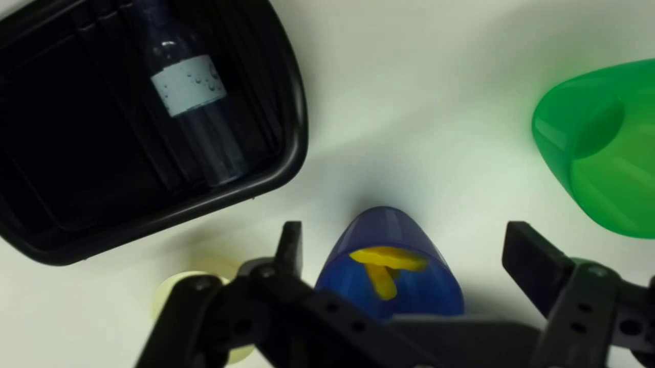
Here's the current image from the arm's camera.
| est. distance the bottle at (210, 138) to the black tray at (67, 143) | 124 millimeters |
| the point at (457, 54) depth (from camera) | 225 millimeters |
| depth to the bottle at (210, 138) | 230 millimeters |
| range the point at (587, 220) to the white label at (190, 84) | 272 millimeters |
| depth reading for the white label at (190, 84) | 211 millimeters |
